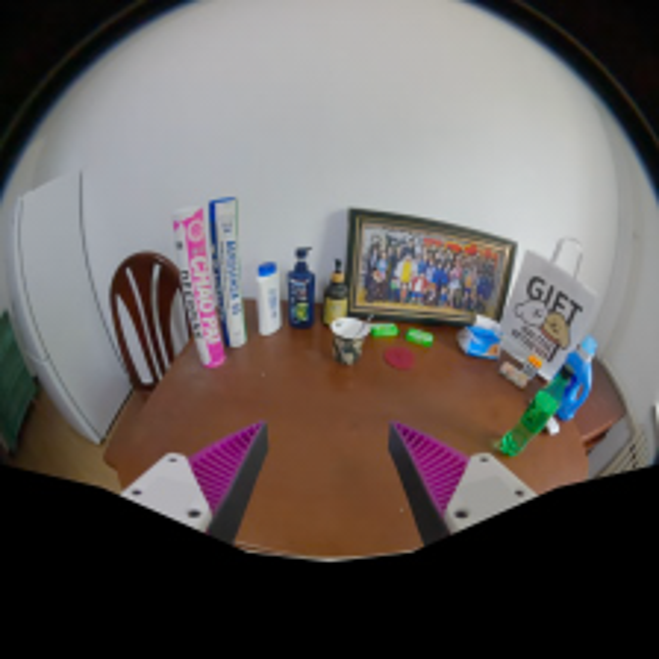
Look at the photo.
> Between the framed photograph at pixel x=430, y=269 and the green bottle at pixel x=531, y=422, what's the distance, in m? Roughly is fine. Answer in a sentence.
Going straight from the framed photograph at pixel x=430, y=269 to the green bottle at pixel x=531, y=422 covers 0.57 m.
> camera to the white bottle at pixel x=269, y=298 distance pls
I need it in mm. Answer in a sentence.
Along the camera's viewing axis, the white bottle at pixel x=269, y=298 is 696 mm out.
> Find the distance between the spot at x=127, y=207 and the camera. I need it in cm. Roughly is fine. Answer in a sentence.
The range from the camera to the spot at x=127, y=207 is 72 cm.
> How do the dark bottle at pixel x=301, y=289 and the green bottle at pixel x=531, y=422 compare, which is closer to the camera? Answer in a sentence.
Between the dark bottle at pixel x=301, y=289 and the green bottle at pixel x=531, y=422, the one more in the foreground is the green bottle.
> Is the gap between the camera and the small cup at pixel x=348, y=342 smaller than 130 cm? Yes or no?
yes
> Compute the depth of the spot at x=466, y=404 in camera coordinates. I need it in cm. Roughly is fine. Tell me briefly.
The spot at x=466, y=404 is at a depth of 56 cm.
